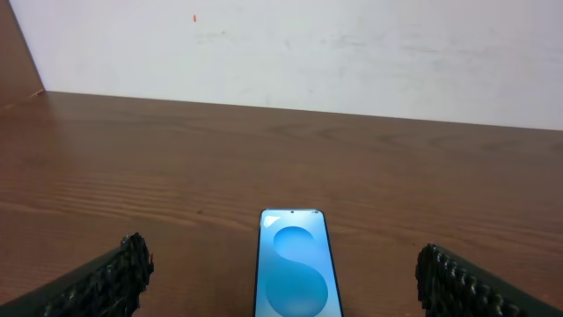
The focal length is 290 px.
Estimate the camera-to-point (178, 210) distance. ~34.4 centimeters.
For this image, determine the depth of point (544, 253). ~31.7 centimeters.
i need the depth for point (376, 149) ~49.5 centimeters.
